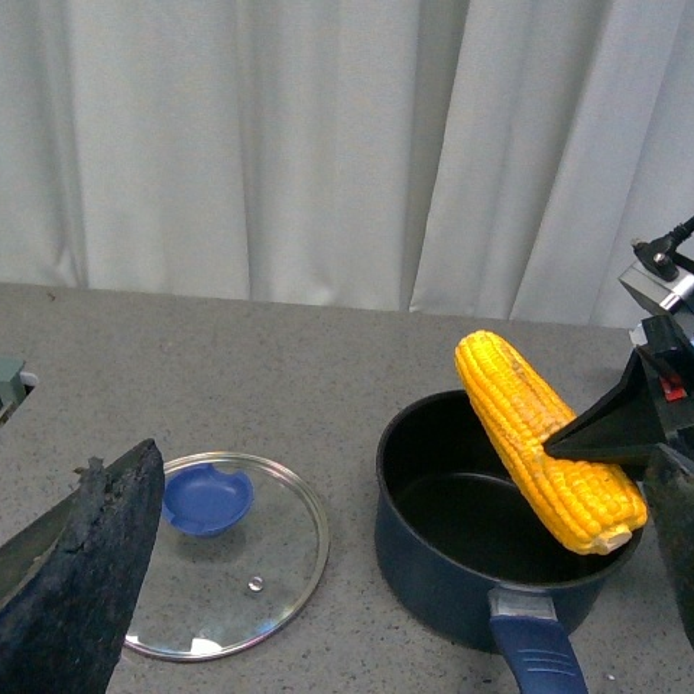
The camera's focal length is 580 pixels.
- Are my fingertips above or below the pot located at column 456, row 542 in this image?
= Above
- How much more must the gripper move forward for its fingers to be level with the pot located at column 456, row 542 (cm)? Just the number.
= 21.6
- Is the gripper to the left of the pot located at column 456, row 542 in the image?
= Yep
